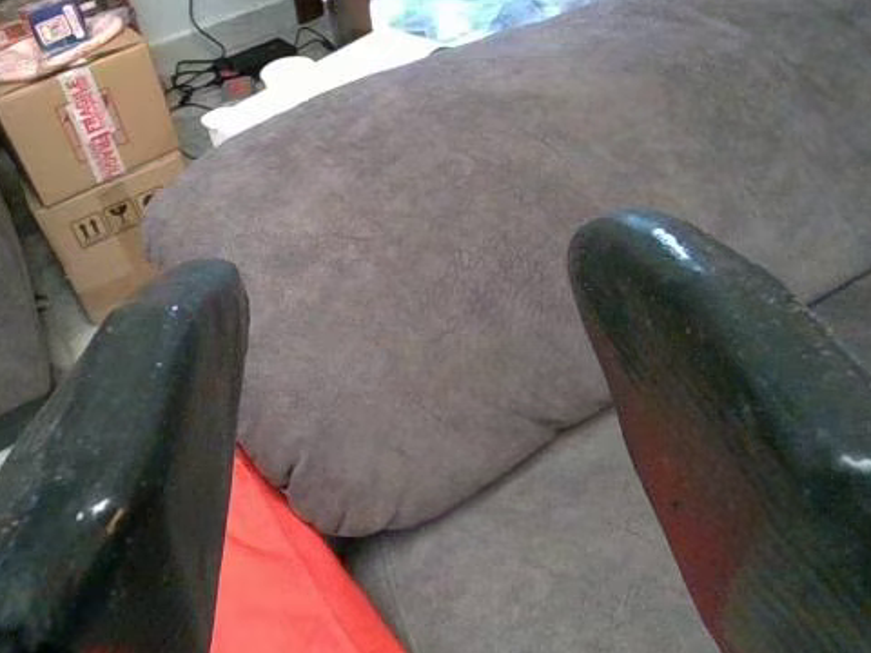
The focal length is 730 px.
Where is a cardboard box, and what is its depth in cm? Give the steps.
Position in the image: (86, 124)
Edges: (13, 147), (161, 91)
Apparent size = √((161 - 13)² + (147 - 91)²) = 158 px
True size ≈ 21.3 cm
Depth = focal length · true size / apparent size = 730 · 21.3 / 158 = 98.4 cm
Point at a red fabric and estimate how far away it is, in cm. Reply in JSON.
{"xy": [303, 641], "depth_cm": 34.4}
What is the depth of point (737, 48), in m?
0.48
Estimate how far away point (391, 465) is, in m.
0.37
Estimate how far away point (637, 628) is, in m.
0.34
